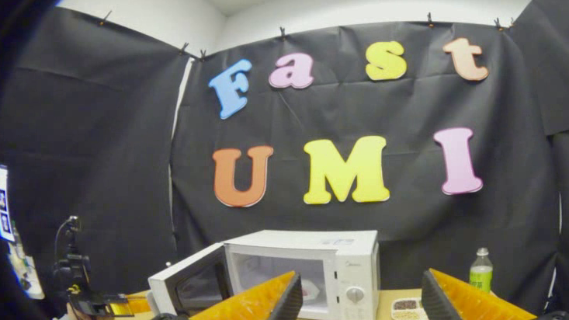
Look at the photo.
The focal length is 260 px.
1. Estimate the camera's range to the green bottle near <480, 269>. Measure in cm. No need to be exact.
Somewhere near 41 cm.
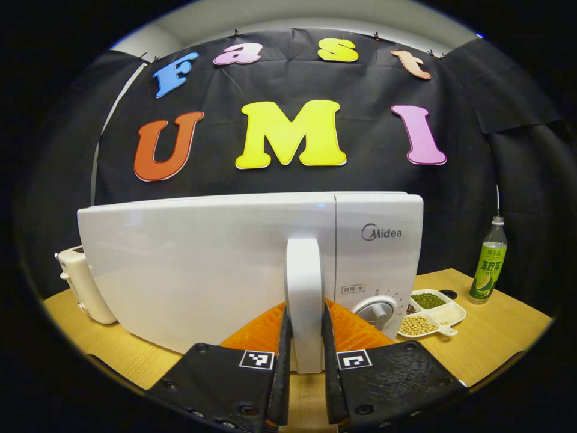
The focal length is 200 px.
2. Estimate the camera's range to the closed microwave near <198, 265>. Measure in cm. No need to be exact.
Somewhere near 12 cm.
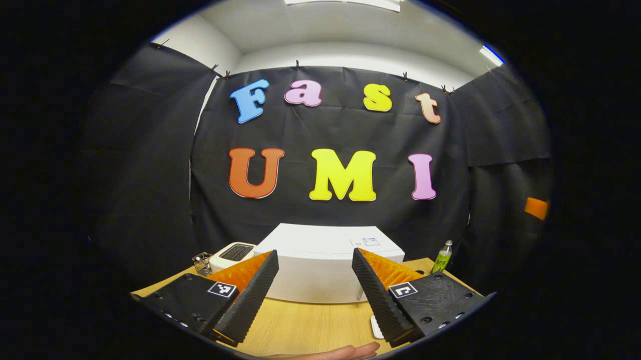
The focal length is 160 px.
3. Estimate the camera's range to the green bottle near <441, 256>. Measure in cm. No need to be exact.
Somewhere near 40 cm.
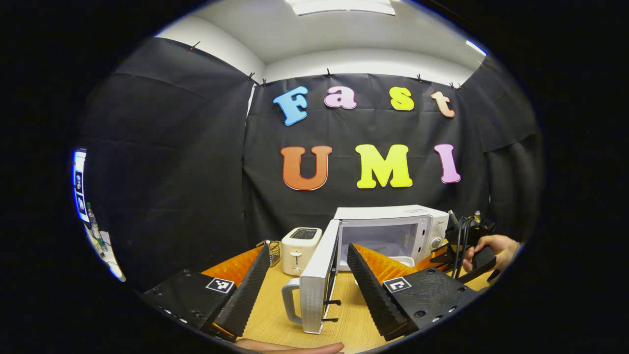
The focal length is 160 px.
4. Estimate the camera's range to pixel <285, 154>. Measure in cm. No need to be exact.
Somewhere near 91 cm.
